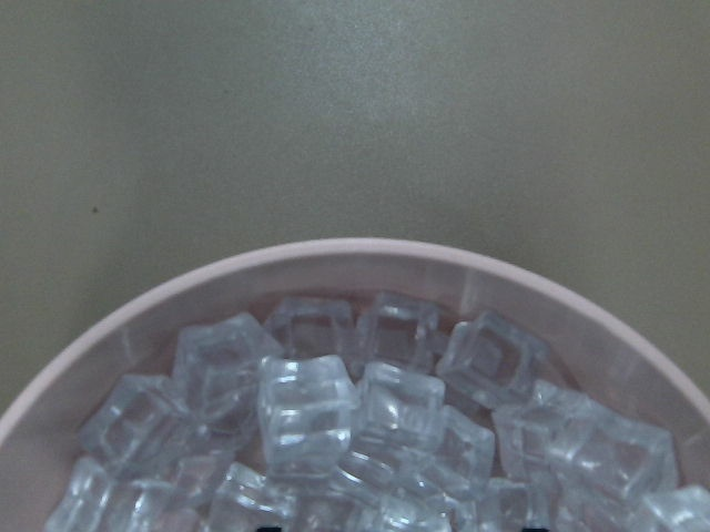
(1) Say whether the surface at (571, 218) is located less than 40 cm from the camera that shot this.
Solution: yep
(2) camera to the surface at (340, 329) distance pls
No need to be exact.
Solution: I'd say 15 cm.
(3) How far does the surface at (616, 156) lie from the point of view of this shot? No need to be exact.
Solution: Roughly 22 cm from the viewpoint.
(4) Is it the surface at (547, 292) or the surface at (533, 163) that's closer to the camera?
Solution: The surface at (547, 292) is in front.
(5) Looking at this photo, what's the depth of the surface at (474, 449)? No need to be exact.
Solution: The depth is 17 cm.
(6) the depth at the surface at (509, 499)? No need to be exact.
Solution: Close to 16 cm.
